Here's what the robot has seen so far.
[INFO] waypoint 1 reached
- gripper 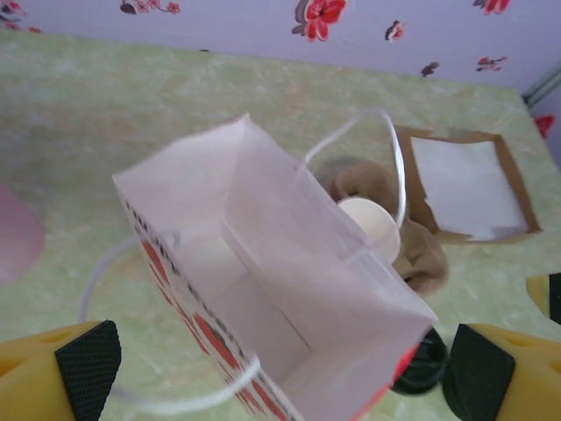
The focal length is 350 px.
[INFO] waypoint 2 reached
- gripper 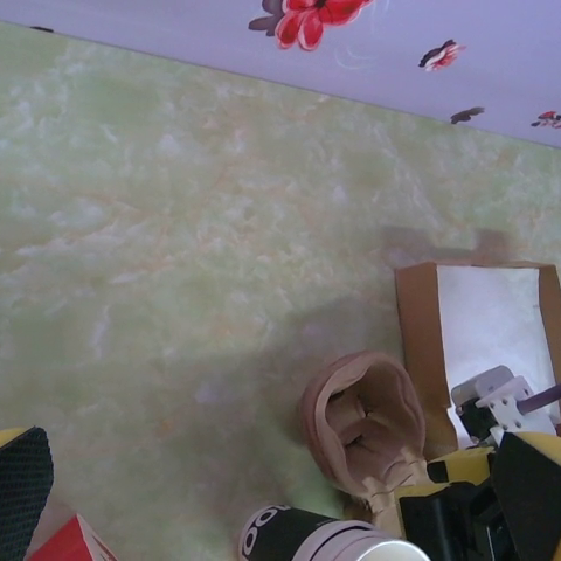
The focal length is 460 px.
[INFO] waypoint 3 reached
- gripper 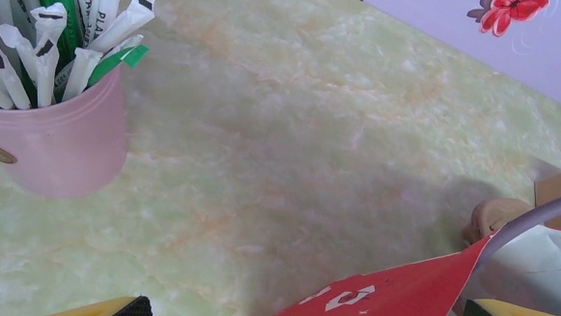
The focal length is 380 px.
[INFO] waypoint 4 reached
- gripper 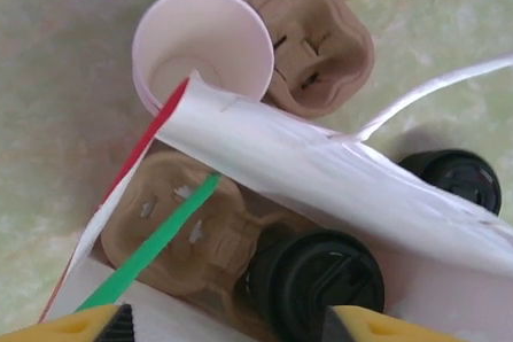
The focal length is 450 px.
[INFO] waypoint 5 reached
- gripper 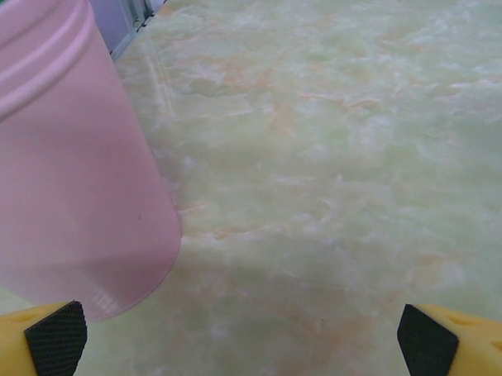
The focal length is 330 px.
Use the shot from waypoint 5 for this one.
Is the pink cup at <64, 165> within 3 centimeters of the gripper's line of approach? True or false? false
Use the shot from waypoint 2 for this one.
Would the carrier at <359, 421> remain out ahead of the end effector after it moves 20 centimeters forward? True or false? true
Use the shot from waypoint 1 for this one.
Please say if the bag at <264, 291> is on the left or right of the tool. left
